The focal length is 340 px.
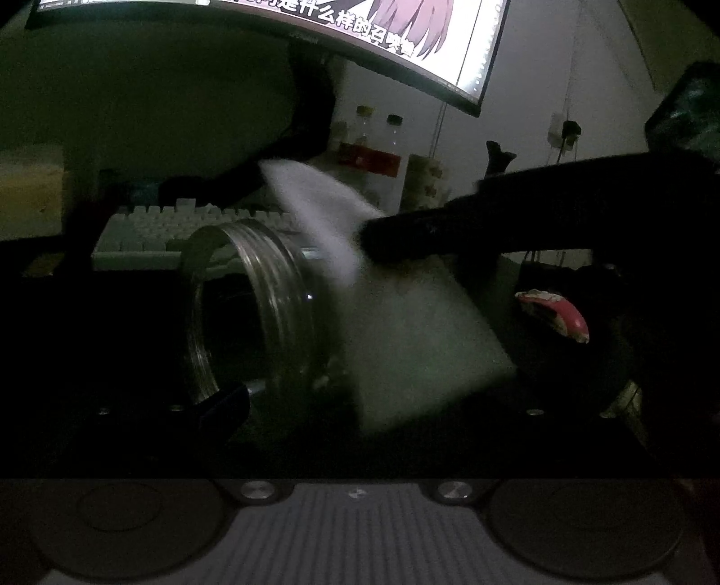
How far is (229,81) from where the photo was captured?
1.441 feet

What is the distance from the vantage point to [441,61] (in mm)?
360

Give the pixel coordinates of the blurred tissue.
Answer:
(324, 216)

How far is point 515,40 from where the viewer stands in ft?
2.217

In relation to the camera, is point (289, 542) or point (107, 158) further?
point (107, 158)

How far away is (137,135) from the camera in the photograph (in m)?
0.401

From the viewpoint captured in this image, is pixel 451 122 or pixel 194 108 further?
pixel 451 122

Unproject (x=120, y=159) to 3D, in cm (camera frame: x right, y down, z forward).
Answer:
(-38.3, -24.3, 40.2)

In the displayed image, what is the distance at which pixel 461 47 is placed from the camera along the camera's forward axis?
360mm

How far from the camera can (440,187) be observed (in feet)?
1.938

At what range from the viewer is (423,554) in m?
0.042

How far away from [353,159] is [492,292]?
0.344 metres

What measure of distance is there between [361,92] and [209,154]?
1.063ft

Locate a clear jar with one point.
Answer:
[252, 310]

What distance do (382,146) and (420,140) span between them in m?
0.153

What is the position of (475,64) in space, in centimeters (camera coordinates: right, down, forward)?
(17.8, -37.1, 38.7)

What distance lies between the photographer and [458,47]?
0.357 meters

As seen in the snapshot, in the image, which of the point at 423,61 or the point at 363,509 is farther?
the point at 423,61

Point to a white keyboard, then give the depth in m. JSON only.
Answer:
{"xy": [179, 234], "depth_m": 0.300}

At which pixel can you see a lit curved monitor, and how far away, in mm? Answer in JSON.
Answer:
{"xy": [360, 35], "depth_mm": 291}

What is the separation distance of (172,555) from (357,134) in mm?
657
